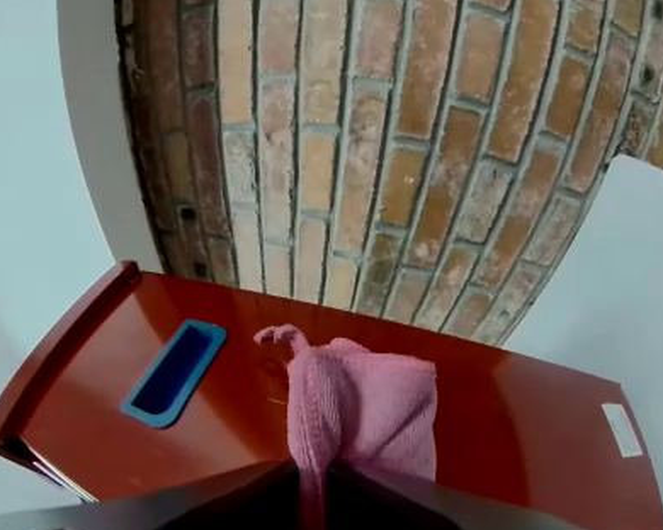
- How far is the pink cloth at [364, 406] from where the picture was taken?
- It's 3.4in away.
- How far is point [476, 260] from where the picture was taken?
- It's 15.2in away.
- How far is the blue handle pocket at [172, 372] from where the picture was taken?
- It's 5.1in away.
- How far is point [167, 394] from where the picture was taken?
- It's 4.6in away.
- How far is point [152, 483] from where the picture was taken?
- It's 3.0in away.
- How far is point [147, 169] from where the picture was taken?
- It's 16.1in away.
